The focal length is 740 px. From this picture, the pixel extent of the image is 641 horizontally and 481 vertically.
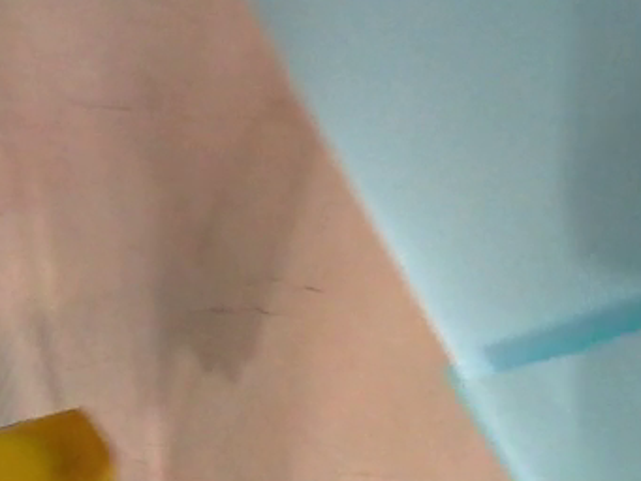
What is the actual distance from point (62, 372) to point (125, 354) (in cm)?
8.5

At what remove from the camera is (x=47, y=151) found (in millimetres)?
311

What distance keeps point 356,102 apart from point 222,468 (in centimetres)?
16.5

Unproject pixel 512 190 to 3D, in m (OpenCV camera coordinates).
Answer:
(0.037, -0.010, 0.140)

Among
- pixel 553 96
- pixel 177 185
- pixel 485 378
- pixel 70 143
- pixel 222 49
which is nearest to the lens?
pixel 553 96

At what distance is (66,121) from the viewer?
0.946ft

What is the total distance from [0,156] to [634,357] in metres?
0.310

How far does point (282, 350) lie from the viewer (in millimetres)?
220

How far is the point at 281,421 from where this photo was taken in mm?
233

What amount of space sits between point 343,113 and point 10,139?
0.221 metres

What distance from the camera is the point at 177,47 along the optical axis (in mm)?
216

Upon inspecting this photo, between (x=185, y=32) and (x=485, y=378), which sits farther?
(x=185, y=32)

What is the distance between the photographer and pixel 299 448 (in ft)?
0.754

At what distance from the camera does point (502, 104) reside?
0.136m

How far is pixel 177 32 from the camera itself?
0.701 ft

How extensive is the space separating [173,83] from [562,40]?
0.131 m

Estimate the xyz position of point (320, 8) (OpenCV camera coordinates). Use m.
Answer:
(0.000, -0.052, 0.166)

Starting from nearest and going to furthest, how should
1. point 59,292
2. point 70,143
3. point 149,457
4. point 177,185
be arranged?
point 177,185 < point 70,143 < point 149,457 < point 59,292

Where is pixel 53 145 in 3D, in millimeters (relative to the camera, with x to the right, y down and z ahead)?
(-105, -38, 306)

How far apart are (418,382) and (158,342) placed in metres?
0.136

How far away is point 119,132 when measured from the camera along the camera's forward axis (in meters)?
0.259

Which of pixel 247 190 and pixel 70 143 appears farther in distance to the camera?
pixel 70 143

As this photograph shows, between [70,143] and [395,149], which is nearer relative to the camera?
[395,149]
